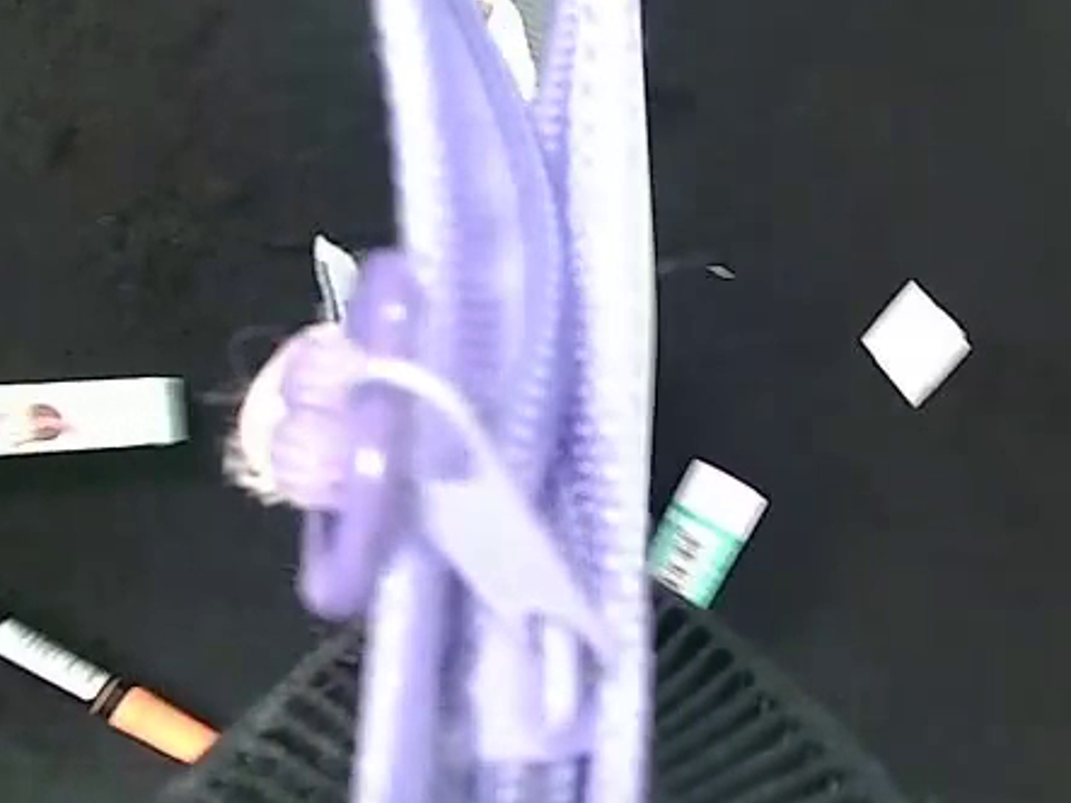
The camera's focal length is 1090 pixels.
Q: Leave the rightmost of the two items and take the other. Which one gets taken, the short green-capped tube or the small white cube near (x=912, y=342)?
A: the small white cube
B: the short green-capped tube
A: B
Q: Which side edge of the image, left or right, would the short green-capped tube reach if pushed sideways along the longest route out?
A: right
B: left
A: B
Q: If a printed copy of the photo were rotated by 180 degrees twice, where would the small white cube near (x=912, y=342) be, left or right?
A: right
B: left
A: A
